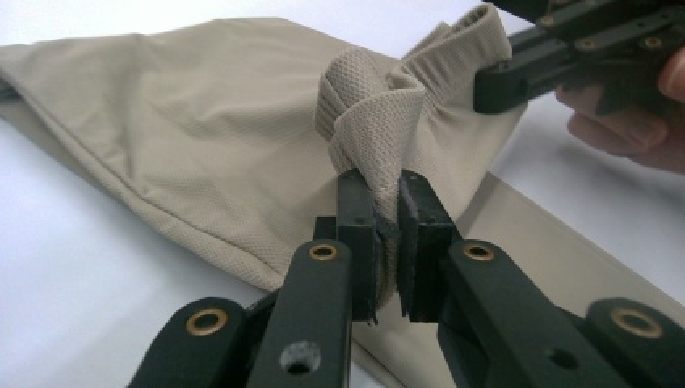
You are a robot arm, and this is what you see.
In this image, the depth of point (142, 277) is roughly 5.7in.
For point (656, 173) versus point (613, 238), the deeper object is point (656, 173).
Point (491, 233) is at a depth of 7.6in.
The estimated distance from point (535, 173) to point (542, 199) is 0.9in.
